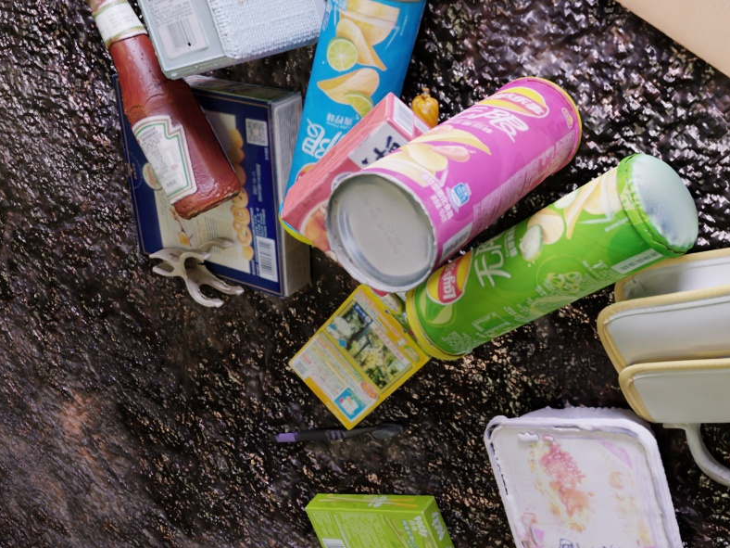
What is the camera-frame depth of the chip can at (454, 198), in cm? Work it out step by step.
Edge pixels: (336, 259), (580, 115)
Physical size across the line of sight ≈ 17.4 cm
Size in the image = √((580 − 336)² + (259 − 115)²) = 283 px
Focal length ≈ 850 px
Depth = focal length × physical size / size in the image = 850 × 17.4 / 283 = 52.3 cm
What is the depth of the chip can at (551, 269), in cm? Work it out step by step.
Edge pixels: (407, 319), (687, 189)
Physical size across the line of sight ≈ 21.8 cm
Size in the image = √((687 − 407)² + (319 − 189)²) = 309 px
Depth = focal length × physical size / size in the image = 850 × 21.8 / 309 = 60.0 cm
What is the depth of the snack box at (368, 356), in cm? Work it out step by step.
Edge pixels: (309, 388), (402, 304)
Physical size across the line of sight ≈ 11.2 cm
Size in the image = √((402 − 309)² + (388 − 304)²) = 125 px
Depth = focal length × physical size / size in the image = 850 × 11.2 / 125 = 76.2 cm
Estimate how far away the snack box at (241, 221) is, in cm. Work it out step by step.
Edge pixels: (227, 80), (227, 281)
Physical size across the line of sight ≈ 18.1 cm
Size in the image = 281 − 80 = 201 px
Depth = focal length × physical size / size in the image = 850 × 18.1 / 201 = 76.5 cm
